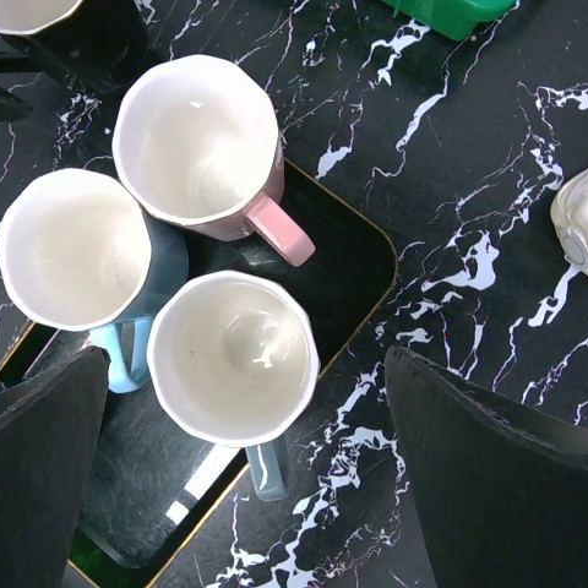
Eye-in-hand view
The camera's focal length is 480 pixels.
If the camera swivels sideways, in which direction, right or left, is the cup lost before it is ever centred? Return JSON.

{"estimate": "right"}

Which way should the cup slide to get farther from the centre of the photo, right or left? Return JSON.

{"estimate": "left"}

